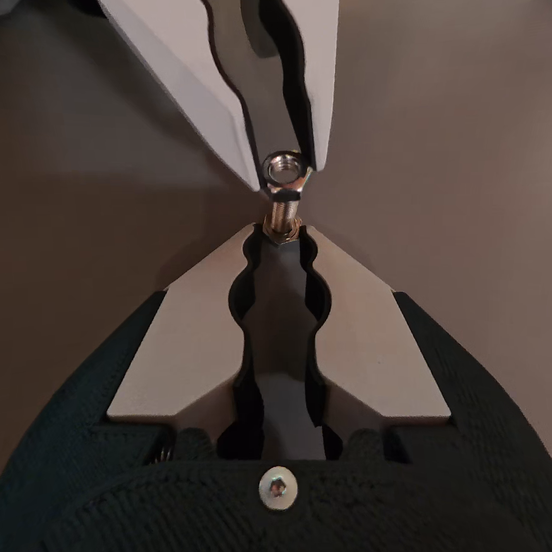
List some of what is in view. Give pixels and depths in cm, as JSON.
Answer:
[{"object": "silver threaded steel bolt", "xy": [282, 212], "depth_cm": 13.0}, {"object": "grey counter", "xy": [486, 203], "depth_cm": 17.1}]

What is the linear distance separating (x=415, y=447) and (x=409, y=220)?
5.00 inches

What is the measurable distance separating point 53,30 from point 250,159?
158mm

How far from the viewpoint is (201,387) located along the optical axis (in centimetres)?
7.1

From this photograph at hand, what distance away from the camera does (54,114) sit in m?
0.159

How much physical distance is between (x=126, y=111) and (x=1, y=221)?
7.5 centimetres

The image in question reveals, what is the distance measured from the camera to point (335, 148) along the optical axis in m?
0.171

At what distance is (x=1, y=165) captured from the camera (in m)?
0.151

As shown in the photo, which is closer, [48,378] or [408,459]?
[408,459]

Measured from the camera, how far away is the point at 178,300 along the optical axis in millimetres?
94

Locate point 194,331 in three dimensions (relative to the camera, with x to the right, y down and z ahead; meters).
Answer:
(-0.020, 0.013, 0.084)

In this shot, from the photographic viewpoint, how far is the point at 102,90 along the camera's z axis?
16.5 cm

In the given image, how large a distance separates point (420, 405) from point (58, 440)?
6.8 centimetres

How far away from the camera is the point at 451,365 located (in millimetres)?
74

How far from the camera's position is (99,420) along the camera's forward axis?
6.6 centimetres

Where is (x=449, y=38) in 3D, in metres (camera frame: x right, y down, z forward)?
(0.108, -0.148, 0.197)
